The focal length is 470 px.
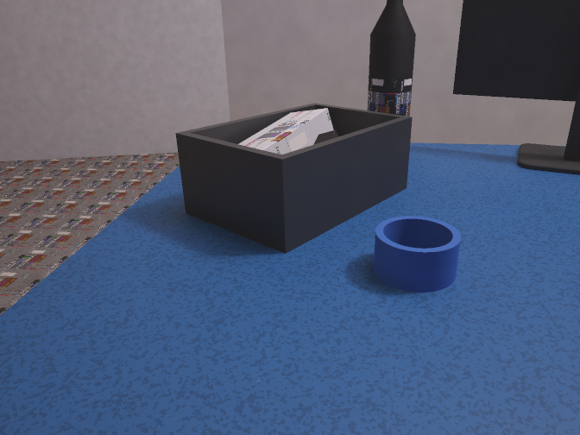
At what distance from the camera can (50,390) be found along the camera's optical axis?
37.9 centimetres

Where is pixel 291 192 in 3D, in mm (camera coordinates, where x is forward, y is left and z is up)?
(553, -2, 30)

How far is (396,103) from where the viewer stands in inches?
35.84

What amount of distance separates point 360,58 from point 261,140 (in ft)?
2.108

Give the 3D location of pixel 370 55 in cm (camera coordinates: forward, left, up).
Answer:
(91.0, -15.9, 31.9)

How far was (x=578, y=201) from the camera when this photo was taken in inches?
27.70

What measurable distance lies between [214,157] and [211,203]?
0.226ft

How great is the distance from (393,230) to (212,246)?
227 mm

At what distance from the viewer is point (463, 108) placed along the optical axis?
1209 millimetres

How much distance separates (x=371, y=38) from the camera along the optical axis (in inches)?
35.29

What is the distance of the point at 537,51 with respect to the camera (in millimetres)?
846

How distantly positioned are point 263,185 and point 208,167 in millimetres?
103

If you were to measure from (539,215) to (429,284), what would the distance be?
290 millimetres

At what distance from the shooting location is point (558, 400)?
344 mm

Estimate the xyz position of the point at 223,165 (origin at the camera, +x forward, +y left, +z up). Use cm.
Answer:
(60.3, 8.5, 6.7)

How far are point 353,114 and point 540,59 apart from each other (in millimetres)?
388

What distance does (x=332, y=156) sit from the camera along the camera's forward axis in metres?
0.597

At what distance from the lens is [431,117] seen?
4.038ft
